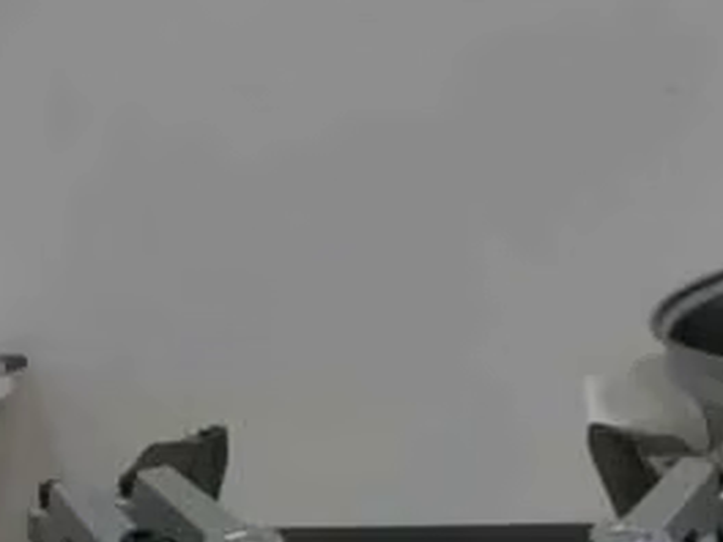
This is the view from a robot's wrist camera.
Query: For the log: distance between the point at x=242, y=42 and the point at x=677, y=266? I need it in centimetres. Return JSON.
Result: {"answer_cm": 37.9}
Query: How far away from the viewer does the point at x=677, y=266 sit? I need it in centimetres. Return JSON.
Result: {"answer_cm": 69.1}
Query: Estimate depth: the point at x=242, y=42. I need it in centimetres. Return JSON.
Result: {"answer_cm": 70.3}
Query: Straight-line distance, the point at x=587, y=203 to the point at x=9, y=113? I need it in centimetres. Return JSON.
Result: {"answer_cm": 46.8}
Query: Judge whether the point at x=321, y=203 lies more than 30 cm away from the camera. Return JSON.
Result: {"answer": true}
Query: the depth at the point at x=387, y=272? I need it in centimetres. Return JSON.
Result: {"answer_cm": 71.6}
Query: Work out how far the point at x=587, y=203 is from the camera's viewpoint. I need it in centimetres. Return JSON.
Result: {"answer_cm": 69.2}
